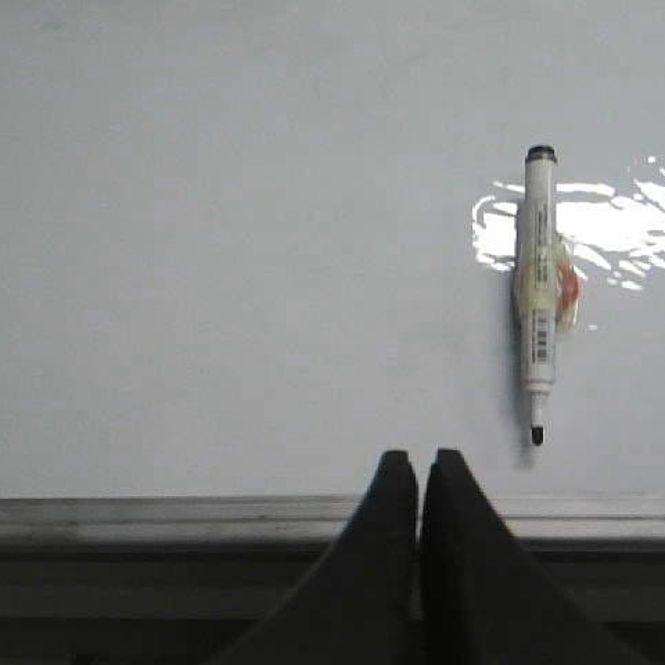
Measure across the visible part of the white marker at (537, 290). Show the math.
Actual size: about 13.9 cm
Edge pixels: (534, 442), (540, 146)
Apparent size = sqrt((540 - 534)^2 + (442 - 146)^2) = 296 px
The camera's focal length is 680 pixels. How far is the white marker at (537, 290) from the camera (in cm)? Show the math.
Depth = focal length * actual size / apparent size = 680 * 13.9 / 296 = 31.9 cm
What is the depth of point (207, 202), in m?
0.356
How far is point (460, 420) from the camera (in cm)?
31.2
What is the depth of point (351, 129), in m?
0.371
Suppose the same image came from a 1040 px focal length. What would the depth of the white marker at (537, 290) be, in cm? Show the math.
Depth = focal length * actual size / apparent size = 1040 * 13.9 / 296 = 48.8 cm
